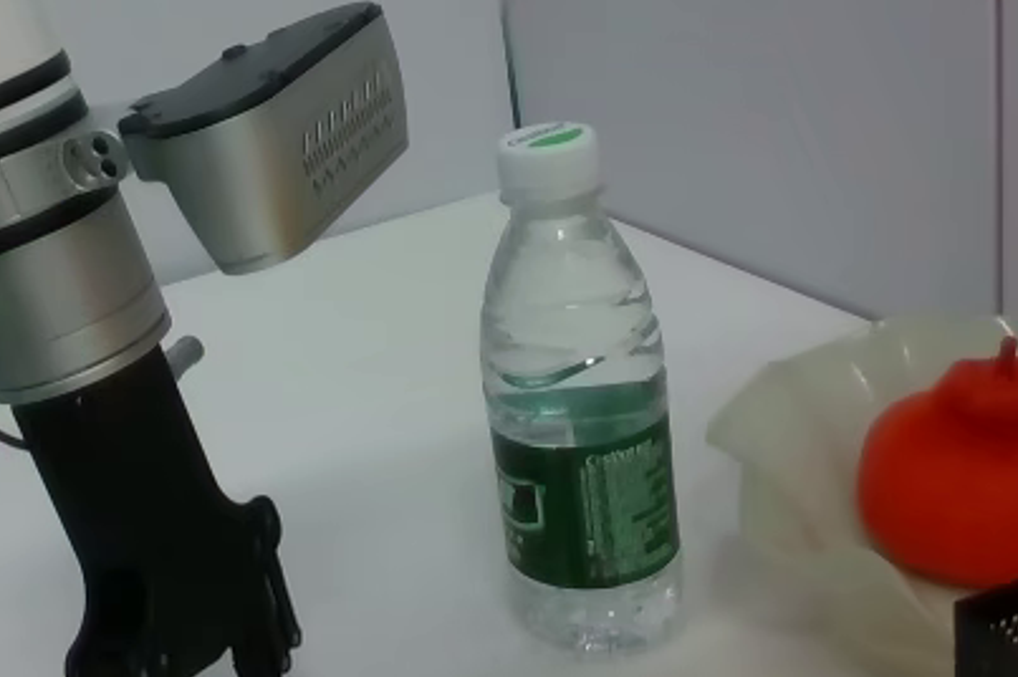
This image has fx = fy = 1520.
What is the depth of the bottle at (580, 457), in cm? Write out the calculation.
True span ≈ 17.9 cm
Edge pixels: (553, 124), (597, 655)
Apparent span = √((597 − 553)² + (655 − 124)²) = 533 px
Distance from the camera = focal length × true span ÷ apparent span = 1520 × 17.9 ÷ 533 = 51.0 cm
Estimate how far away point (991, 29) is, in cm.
61.2
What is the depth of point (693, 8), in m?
0.792
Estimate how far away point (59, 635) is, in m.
0.589
